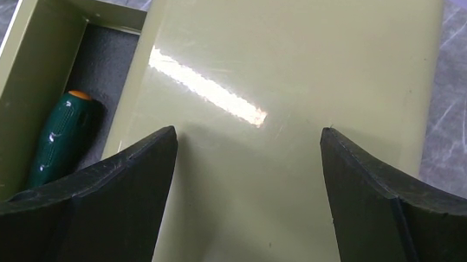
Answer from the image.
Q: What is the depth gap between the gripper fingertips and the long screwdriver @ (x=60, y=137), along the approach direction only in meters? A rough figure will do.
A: 0.05
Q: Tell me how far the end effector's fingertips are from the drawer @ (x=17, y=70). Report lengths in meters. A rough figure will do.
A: 0.17
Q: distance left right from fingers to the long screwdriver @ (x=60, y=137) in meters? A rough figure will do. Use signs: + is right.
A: -0.13
